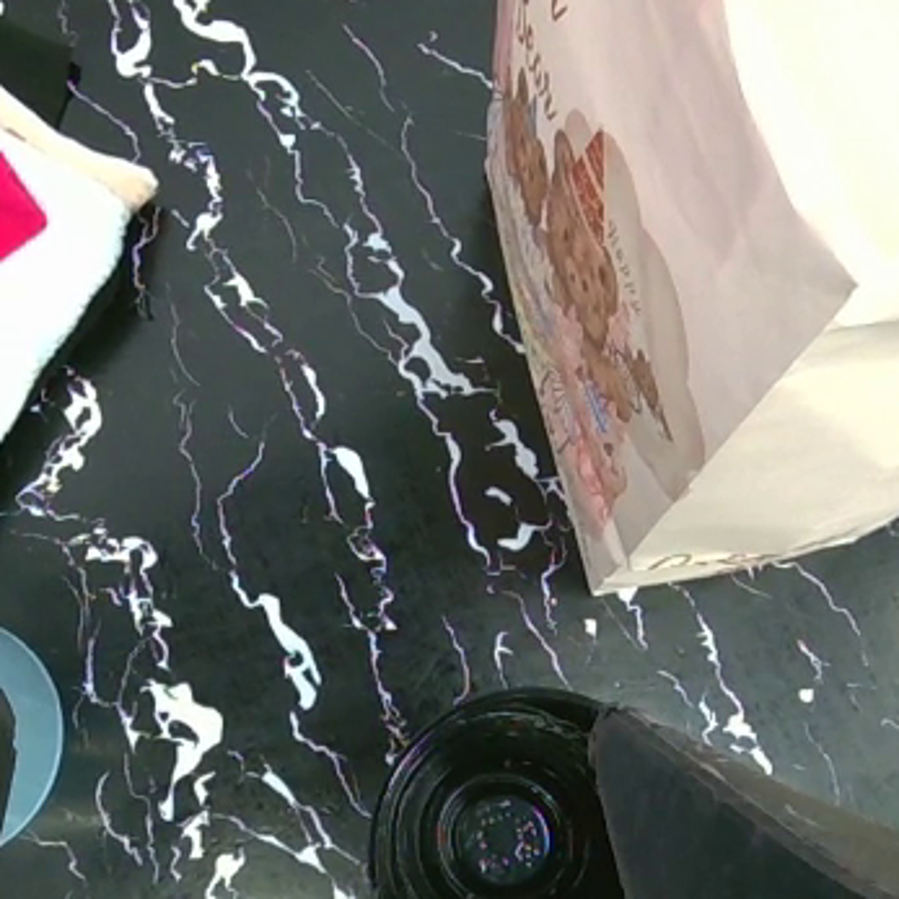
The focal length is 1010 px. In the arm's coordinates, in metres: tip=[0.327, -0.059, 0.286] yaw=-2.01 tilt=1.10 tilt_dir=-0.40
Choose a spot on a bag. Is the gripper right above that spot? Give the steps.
Bag: pixel (819, 211)
Where the gripper would land: (363, 799)
Offset right in the picture ≈ 0.086 m
Offset up in the picture ≈ 0.089 m
Picture right, in the arm's axes = (cos(yaw), sin(yaw)) = (cos(-2.01), sin(-2.01)) = (-0.425, -0.905)
Picture up, in the arm's axes = (-sin(yaw), cos(yaw)) = (0.905, -0.425)
Move = offset right × picture right + offset up × picture up = 0.086 × (-0.425, -0.905) + 0.089 × (0.905, -0.425) = (0.044, -0.116) m
Goal = tip + move = (0.327, -0.059) + (0.044, -0.116) = (0.371, -0.175) m
Distance to move = √(0.044² + (-0.116)²) = 0.124 m
Lined up (within 0.02 m)? 0.124 ≥ 0.02, so no
